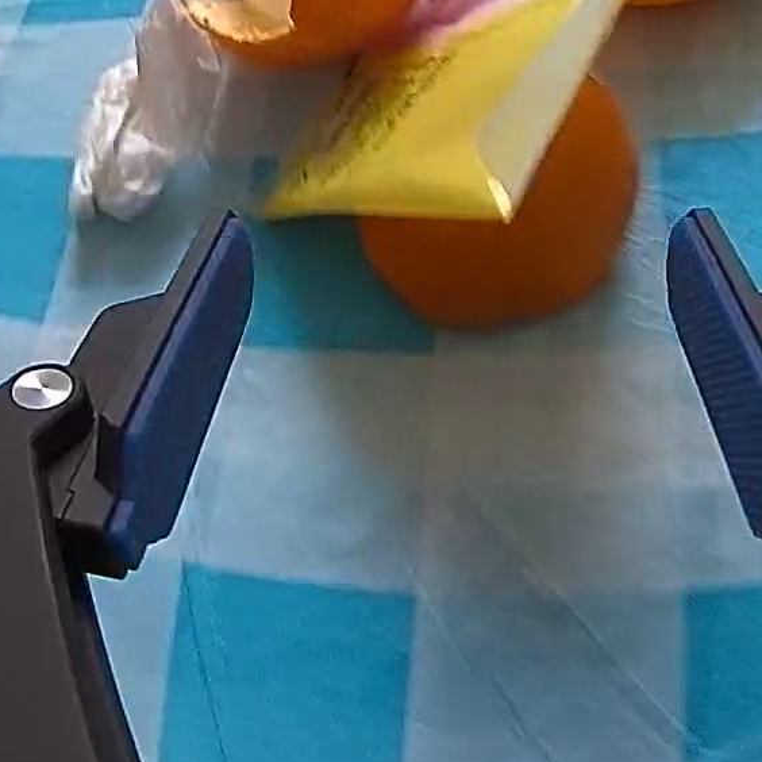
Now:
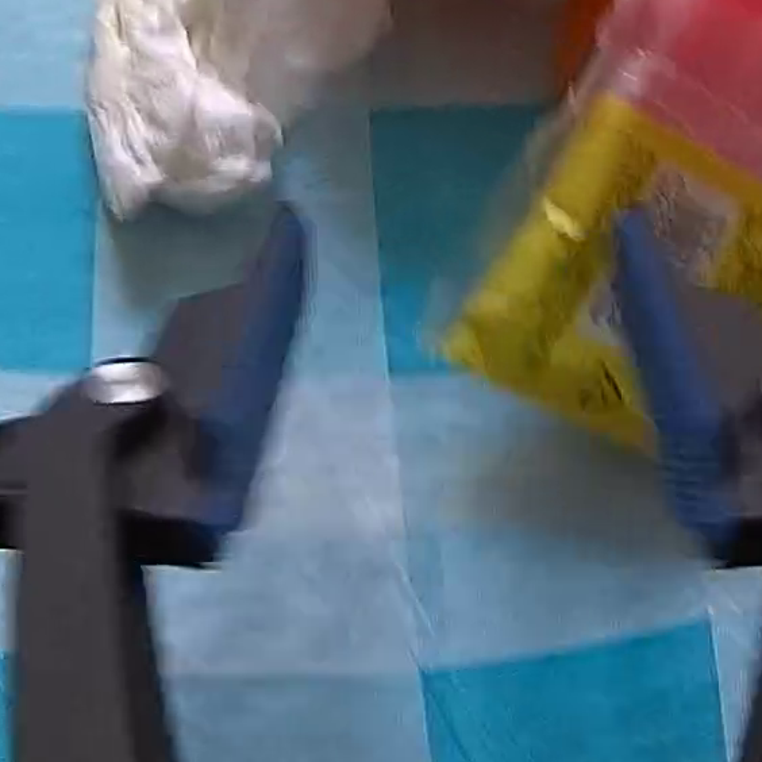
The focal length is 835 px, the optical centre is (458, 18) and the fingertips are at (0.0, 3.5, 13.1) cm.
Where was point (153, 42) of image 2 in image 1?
[109, 108]
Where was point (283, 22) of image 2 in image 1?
[166, 86]
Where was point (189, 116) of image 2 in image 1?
[111, 154]
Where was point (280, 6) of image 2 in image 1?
[163, 74]
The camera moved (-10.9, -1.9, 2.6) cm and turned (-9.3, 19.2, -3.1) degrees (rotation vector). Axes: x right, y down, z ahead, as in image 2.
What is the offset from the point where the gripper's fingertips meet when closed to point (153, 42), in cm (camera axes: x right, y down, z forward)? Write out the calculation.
In image 1: (109, 108)
Lens distortion: large, but it has little effect on this depth
With the camera's turn undone = (109, 108) rotated by (9.3, -19.2, 3.1) degrees = (-291, -56)
Shift in x = -291 - 153 = -444 px
Pixels from centre = -291 - 458 = -749 px
Depth = (focal length · move right - pixels from centre · move ahead) / shift = (835 · (-10.9) - (-749) · 2.6) / (-444) = (-9101.5 - (-1947.4)) / (-444) = -7154.1 / (-444) = 16.1 cm
Right of the camera ≈ -6.2 cm
Down from the camera ≈ 0.5 cm
From the fingertips = (right, down, depth) - fingertips = (-6.2, 0.5, 16.1) - (0.0, 3.5, 13.1) = (-6.2, -3.0, 3.0) cm
Between the fingers? no
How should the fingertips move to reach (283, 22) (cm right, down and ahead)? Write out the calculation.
In image 1: (166, 86)
Lens distortion: small
With the camera's turn undone = (166, 86) rotated by (9.3, -19.2, 3.1) degrees = (-207, -79)
Shift in x = -207 - 283 = -490 px
Pixels from centre = -207 - 458 = -665 px
Depth = (focal length · move right - pixels from centre · move ahead) / shift = (835 · (-10.9) - (-665) · 2.6) / (-490) = (-9101.5 - (-1729)) / (-490) = -7372.5 / (-490) = 15.0 cm
Right of the camera = (x - centre x) · depth / focal length = (283 - 458) · 15.0 / 835 = -3.1 cm
Down from the camera = (y - centre y) · depth / focal length = (22 - 18) · 15.0 / 835 = 0.1 cm
From the fingertips = (right, down, depth) - fingertips = (-3.1, 0.1, 15.0) - (0.0, 3.5, 13.1) = (-3.1, -3.4, 1.9) cm
Between the fingers? no
